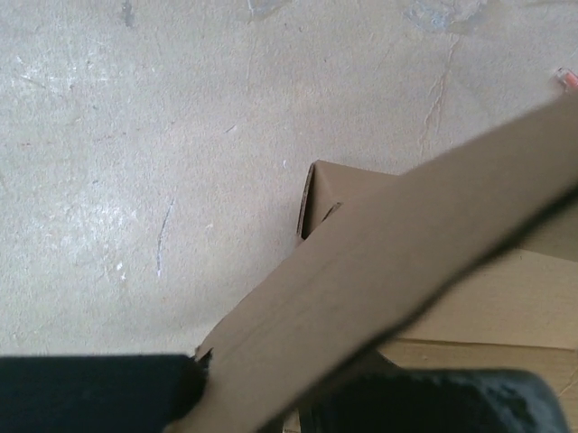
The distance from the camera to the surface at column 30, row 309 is 17.7 centimeters.
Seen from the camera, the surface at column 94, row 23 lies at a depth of 17.0 centimeters.
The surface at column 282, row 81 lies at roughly 18.1 centimeters from the camera.
